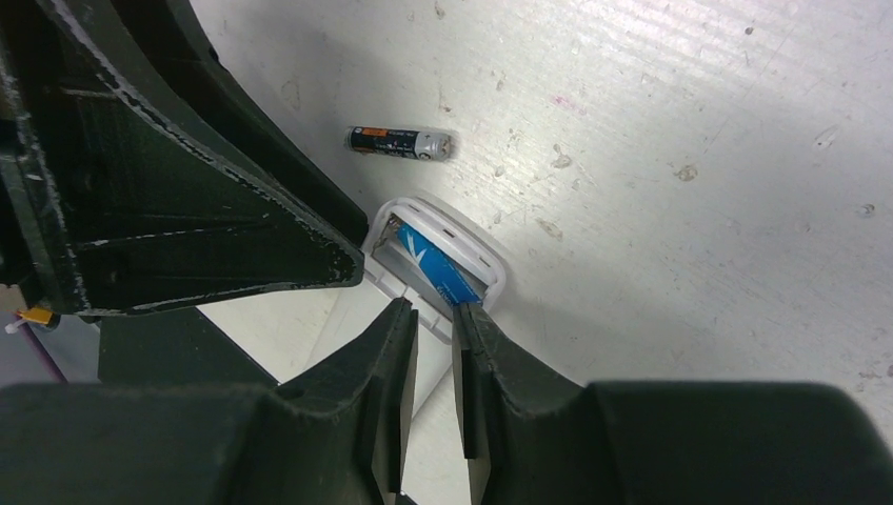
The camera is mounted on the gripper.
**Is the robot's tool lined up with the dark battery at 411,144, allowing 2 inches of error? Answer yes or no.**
yes

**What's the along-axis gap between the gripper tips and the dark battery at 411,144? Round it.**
Close to 2 inches.

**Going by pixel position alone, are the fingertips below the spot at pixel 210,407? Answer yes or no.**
No.

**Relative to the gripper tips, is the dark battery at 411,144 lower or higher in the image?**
The dark battery at 411,144 is higher in the image.

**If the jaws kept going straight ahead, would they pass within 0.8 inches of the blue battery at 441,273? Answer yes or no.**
yes

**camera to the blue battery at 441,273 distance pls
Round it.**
Roughly 7 inches.

